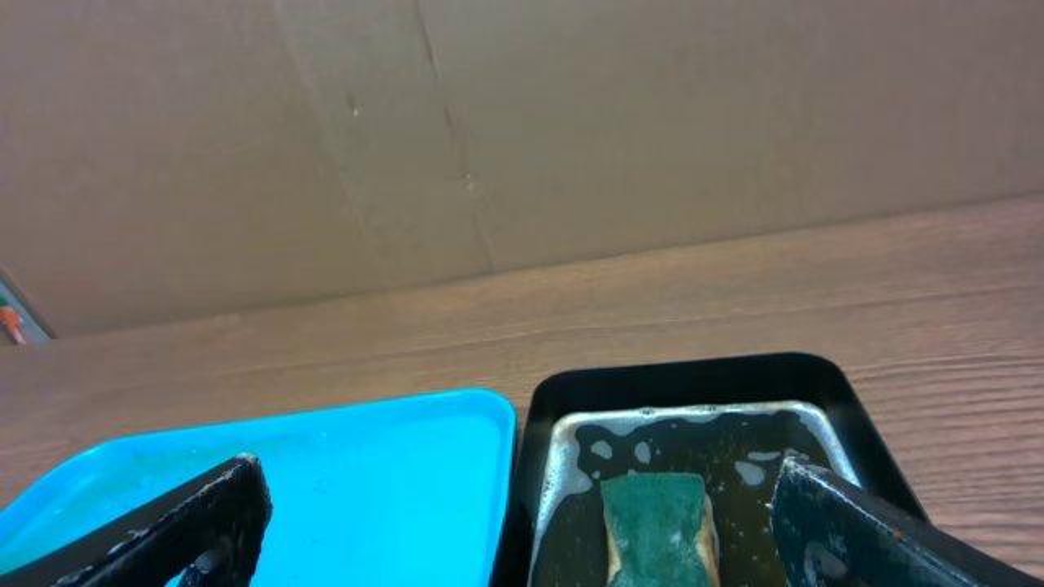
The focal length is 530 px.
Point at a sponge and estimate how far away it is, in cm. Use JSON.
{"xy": [661, 532], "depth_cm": 25.2}
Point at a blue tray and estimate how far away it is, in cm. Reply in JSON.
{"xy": [385, 470], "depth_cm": 37.6}
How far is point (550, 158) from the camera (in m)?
0.580
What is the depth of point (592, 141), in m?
0.564
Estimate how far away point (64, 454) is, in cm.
50.5
